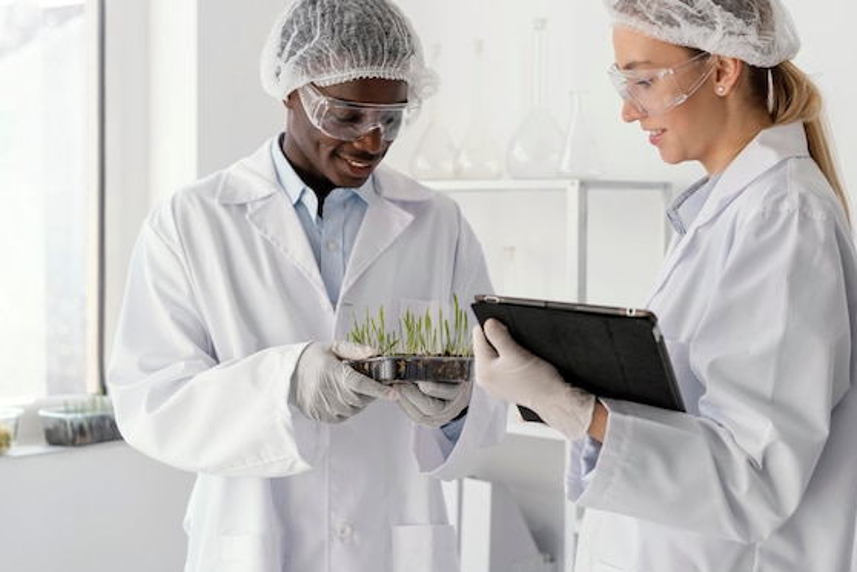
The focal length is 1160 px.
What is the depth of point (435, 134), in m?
2.590
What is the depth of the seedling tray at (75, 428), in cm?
244.3
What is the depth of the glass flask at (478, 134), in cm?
255.3
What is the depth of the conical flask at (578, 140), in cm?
239.5
